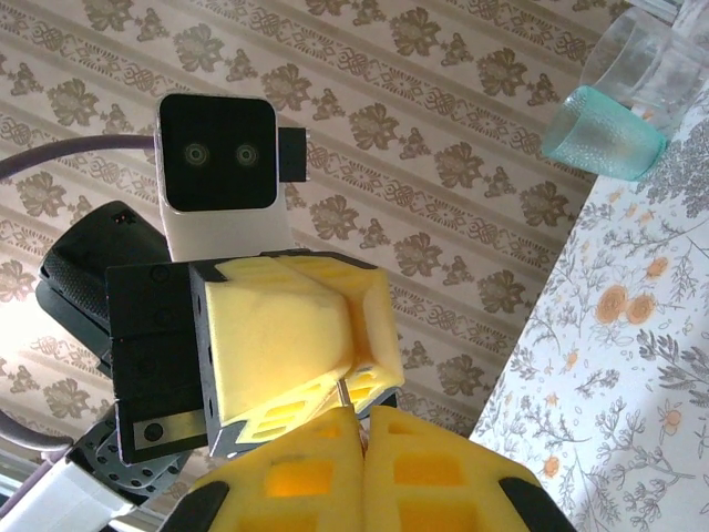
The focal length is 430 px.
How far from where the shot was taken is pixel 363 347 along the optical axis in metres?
0.09

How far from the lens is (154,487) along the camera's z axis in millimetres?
249

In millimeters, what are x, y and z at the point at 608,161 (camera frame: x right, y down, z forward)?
(254, -106, 434)

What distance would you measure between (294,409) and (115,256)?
0.507ft

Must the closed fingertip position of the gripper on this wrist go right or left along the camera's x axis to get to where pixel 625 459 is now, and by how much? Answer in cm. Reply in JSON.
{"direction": "right", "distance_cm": 20.0}

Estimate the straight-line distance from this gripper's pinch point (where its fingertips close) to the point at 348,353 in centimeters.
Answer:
1.8

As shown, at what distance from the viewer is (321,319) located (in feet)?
0.30

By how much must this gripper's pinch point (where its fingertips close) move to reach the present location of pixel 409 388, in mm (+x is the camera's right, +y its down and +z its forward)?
(78, 153, 570)

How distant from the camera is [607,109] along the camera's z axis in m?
0.42

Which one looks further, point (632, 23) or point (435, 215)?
point (435, 215)

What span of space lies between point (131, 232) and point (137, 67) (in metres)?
0.51

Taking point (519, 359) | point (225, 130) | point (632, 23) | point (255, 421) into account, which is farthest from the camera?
point (519, 359)

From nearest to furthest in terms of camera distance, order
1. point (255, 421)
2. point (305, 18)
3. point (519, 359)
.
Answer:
point (255, 421), point (519, 359), point (305, 18)

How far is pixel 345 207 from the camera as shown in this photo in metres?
0.63

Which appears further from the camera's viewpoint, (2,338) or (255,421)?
(2,338)

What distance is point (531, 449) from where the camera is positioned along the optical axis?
0.44 m

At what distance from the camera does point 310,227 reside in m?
0.64

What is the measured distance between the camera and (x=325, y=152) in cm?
62.5

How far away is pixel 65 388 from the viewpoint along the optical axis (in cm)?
66.9

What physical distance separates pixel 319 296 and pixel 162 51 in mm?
661

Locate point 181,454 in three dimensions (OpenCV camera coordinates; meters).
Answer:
(-0.095, 0.101, 0.230)

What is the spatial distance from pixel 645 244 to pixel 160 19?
671 millimetres

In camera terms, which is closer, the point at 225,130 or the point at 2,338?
the point at 225,130

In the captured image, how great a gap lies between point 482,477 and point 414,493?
0.036 feet

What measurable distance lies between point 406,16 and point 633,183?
0.38 meters

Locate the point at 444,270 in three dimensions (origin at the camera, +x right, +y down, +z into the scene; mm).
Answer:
(129, 8, 642)

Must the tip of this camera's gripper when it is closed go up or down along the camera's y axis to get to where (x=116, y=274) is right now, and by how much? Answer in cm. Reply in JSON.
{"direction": "up", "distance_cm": 3.3}
